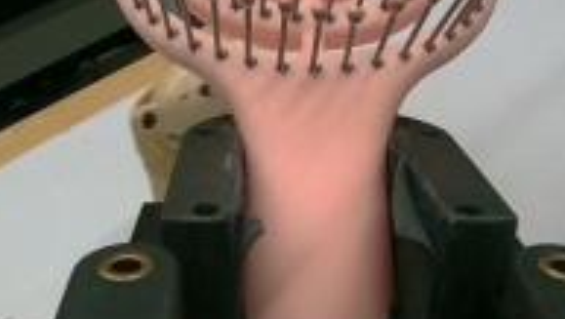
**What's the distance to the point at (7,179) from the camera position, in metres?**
about 0.399 metres

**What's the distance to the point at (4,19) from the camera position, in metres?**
about 1.655 metres

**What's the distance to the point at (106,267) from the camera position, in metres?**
about 0.077 metres

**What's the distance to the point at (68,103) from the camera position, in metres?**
about 0.511 metres

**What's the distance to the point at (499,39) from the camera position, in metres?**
about 0.427 metres

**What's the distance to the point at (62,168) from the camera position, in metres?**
about 0.397 metres

